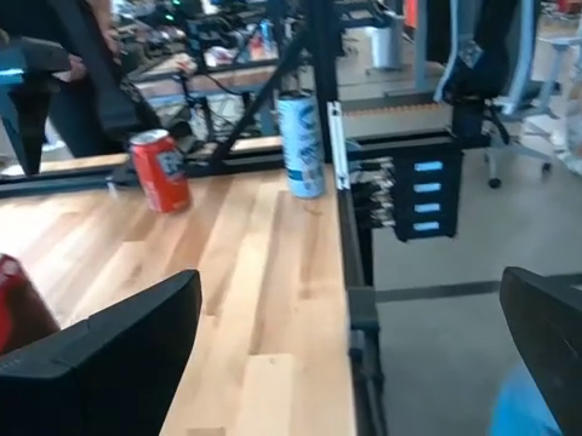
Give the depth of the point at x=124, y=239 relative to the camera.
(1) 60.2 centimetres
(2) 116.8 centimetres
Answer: (1) 60.2 centimetres
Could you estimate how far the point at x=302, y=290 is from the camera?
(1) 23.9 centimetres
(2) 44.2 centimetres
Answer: (2) 44.2 centimetres
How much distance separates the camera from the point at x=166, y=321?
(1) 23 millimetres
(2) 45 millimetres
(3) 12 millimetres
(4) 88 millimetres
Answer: (4) 88 millimetres
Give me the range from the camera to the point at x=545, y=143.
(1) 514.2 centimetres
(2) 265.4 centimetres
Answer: (2) 265.4 centimetres
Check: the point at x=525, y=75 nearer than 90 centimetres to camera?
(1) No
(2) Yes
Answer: (1) No
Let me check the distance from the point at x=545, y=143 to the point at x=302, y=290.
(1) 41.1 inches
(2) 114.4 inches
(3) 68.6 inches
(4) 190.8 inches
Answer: (2) 114.4 inches
